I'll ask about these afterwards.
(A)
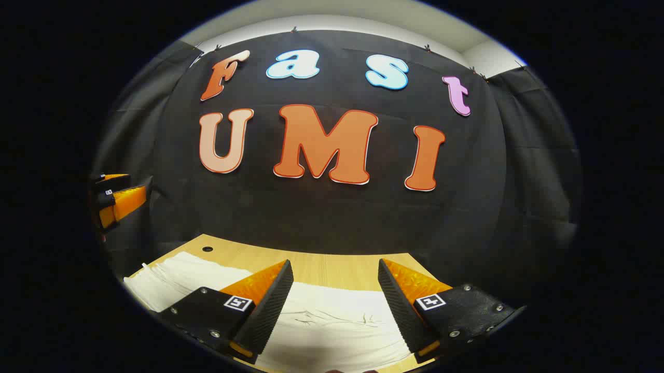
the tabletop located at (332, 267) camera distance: 600 millimeters
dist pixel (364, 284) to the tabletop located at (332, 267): 162 millimeters
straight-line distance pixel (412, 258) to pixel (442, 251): 191 millimeters
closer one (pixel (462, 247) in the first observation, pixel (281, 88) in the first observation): pixel (281, 88) in the first observation
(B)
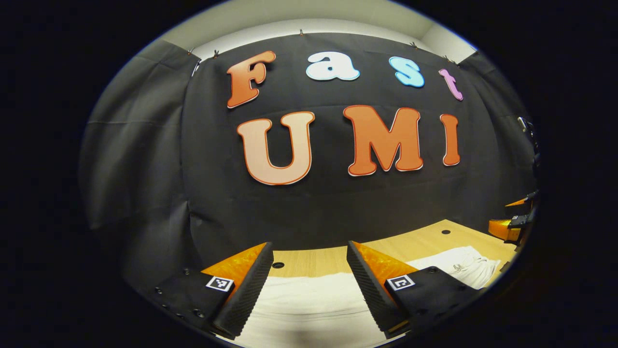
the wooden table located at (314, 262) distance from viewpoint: 464 millimeters
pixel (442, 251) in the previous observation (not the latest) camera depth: 700 millimeters
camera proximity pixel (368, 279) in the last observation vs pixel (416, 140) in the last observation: pixel (368, 279) in the last observation
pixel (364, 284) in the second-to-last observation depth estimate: 488 millimeters
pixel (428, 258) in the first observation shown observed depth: 715 millimeters
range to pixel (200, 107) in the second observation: 530 millimeters
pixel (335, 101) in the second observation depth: 506 millimeters
